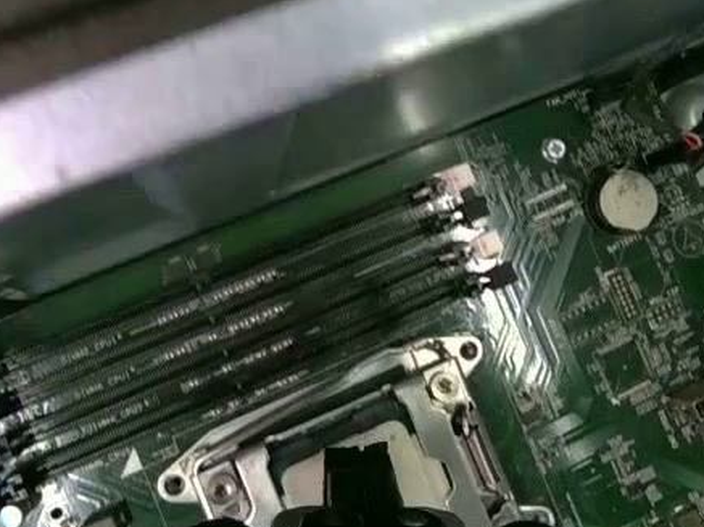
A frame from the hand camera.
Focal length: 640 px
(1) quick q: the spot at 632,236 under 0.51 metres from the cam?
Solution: Yes
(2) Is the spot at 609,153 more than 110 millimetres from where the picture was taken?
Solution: Yes
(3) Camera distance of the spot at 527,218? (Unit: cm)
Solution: Maybe 20.4 centimetres.
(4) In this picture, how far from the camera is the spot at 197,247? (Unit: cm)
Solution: It's about 18.4 centimetres away.
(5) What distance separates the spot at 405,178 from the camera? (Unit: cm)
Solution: About 19.5 centimetres.
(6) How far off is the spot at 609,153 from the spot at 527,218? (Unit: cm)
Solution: That's roughly 3.6 centimetres.
